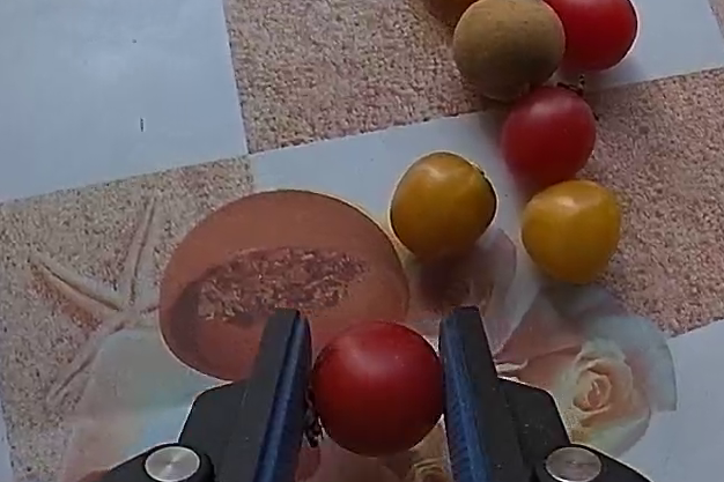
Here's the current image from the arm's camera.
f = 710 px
**If I flick the yellow tomato at pixel column 570, row 223 sideways toward whichever left-or-right border of the image is farthest, does it go right or left?**
left

**Suppose the robot wants the yellow tomato at pixel column 570, row 223 to leave its view as fast as possible. Should it rotate the camera left or right?**
left

